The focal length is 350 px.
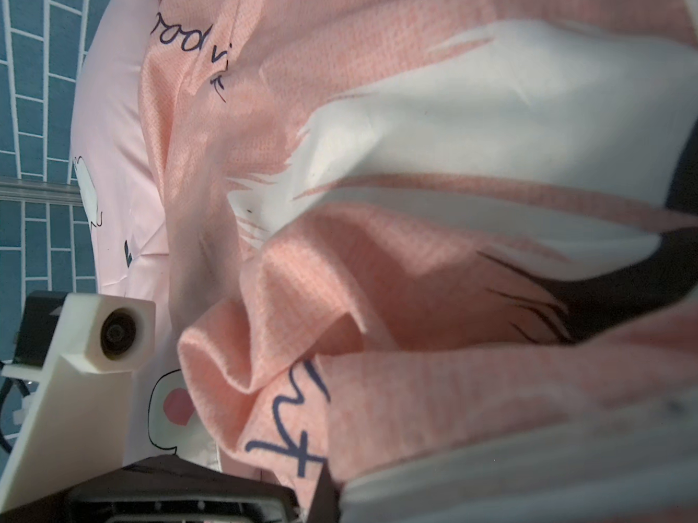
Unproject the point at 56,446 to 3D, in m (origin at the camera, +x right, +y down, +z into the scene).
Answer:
(-0.117, 0.069, 0.134)

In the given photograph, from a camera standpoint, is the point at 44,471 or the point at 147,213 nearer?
the point at 44,471

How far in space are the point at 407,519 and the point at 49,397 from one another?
0.145 metres

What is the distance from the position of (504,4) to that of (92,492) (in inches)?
7.37

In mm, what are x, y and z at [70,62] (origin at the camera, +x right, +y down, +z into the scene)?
(-434, -289, 530)

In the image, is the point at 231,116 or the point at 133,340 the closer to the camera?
the point at 133,340

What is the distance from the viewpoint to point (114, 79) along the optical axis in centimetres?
35.8

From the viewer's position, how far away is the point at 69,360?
13.8cm

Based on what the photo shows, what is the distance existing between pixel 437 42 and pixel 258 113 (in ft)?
0.355

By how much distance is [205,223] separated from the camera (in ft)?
0.754

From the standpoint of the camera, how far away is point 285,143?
15.2cm

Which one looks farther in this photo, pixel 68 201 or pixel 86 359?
pixel 68 201

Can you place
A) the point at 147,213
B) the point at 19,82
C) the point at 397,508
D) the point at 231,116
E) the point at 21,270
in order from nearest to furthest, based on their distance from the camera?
the point at 397,508
the point at 231,116
the point at 147,213
the point at 19,82
the point at 21,270

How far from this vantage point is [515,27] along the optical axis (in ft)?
0.265

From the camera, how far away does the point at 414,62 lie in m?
0.097

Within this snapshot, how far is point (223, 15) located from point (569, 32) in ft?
0.760

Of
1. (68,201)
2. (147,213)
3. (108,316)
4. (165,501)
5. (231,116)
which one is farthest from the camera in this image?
(68,201)

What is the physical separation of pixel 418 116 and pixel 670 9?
0.054m

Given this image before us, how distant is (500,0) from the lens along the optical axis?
3.24 inches

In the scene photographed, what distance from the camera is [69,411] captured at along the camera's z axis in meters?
0.139

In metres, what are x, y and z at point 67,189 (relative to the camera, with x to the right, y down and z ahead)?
(-0.640, -0.152, 0.769)

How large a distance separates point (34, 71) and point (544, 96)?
0.735 m

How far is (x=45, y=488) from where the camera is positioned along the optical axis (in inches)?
5.06
